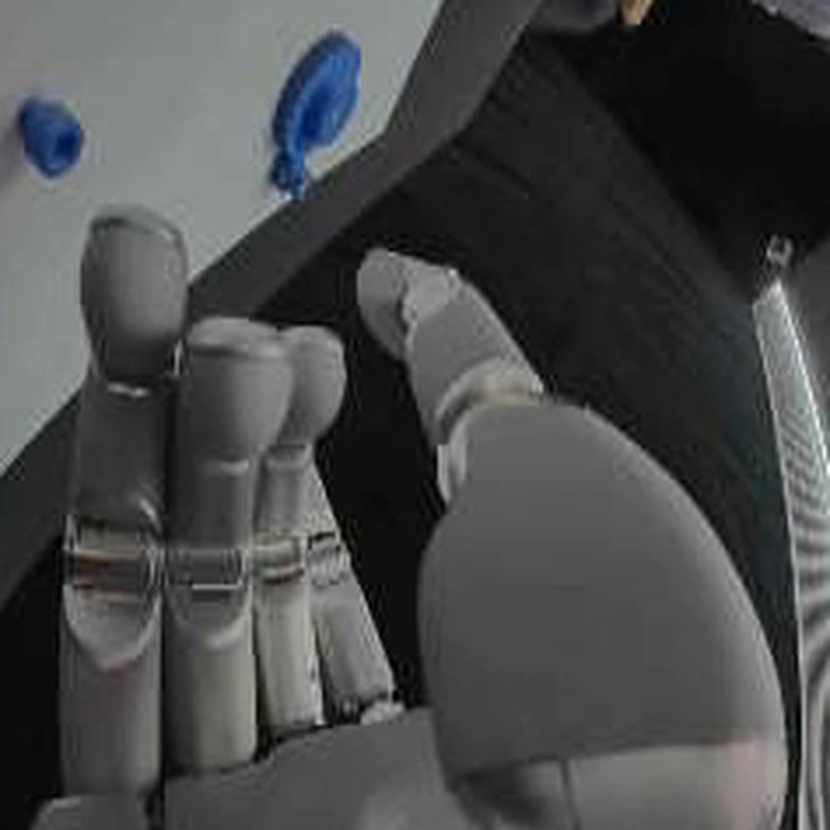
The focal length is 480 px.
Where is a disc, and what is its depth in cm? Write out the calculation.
Pixel: (316, 106)
Endpoints: (275, 187), (349, 40)
Apparent span = √((349 − 275)² + (187 − 40)²) = 165 px
Actual span ≈ 7.6 cm
Distance from the camera = focal length × actual span / apparent span = 480 × 7.6 / 165 = 22.1 cm
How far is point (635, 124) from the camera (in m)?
2.090
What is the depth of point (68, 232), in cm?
13.0
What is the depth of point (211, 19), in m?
0.129
